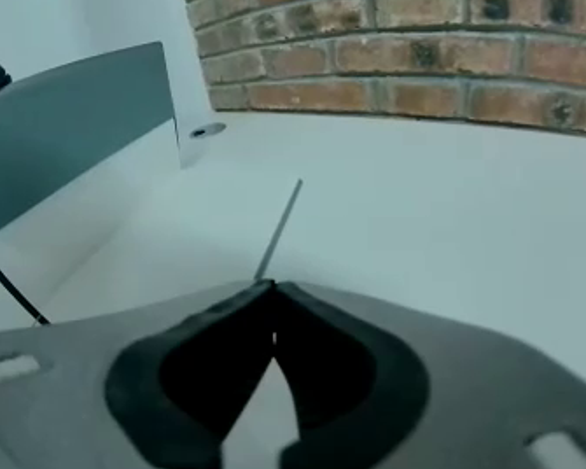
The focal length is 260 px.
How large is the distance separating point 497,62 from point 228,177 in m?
0.355

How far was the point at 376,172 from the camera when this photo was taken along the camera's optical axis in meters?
0.261

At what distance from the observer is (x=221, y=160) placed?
33.1cm

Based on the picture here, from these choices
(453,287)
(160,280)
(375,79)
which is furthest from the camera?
(375,79)

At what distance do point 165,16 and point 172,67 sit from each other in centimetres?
10.3

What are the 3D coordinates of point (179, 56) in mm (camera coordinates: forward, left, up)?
(409, 225, 340)

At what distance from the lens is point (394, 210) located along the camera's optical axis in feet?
0.717

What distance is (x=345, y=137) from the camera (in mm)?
329

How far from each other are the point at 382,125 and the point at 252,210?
0.228 meters

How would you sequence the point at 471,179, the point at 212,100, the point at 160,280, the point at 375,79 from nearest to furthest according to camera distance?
the point at 160,280
the point at 471,179
the point at 375,79
the point at 212,100

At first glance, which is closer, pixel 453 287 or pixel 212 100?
pixel 453 287

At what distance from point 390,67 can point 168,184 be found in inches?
13.05

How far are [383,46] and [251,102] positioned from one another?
0.876 ft

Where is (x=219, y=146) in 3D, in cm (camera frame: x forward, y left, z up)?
(36.9, 11.0, 12.9)

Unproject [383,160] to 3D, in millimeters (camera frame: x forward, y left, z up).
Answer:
(276, -101, 77)

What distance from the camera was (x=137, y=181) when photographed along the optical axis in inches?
12.62

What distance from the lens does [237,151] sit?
0.345m

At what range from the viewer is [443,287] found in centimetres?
16.3

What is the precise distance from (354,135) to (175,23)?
41.3 centimetres

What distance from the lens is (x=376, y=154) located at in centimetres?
28.6

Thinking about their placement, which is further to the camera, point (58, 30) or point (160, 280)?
point (58, 30)

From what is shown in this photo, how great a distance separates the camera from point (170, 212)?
260 millimetres

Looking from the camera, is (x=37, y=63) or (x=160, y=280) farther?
(x=37, y=63)
